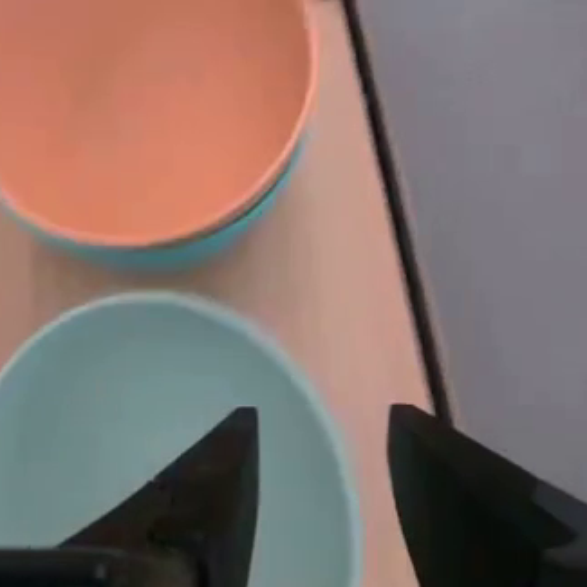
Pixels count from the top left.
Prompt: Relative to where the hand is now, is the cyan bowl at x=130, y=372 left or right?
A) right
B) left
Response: B) left

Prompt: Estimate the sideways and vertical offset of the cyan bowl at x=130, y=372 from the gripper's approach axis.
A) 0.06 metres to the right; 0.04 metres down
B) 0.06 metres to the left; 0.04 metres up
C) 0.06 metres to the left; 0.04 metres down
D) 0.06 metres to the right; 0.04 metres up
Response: C) 0.06 metres to the left; 0.04 metres down

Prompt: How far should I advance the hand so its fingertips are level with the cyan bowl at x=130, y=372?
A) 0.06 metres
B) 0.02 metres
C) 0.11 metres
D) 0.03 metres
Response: C) 0.11 metres

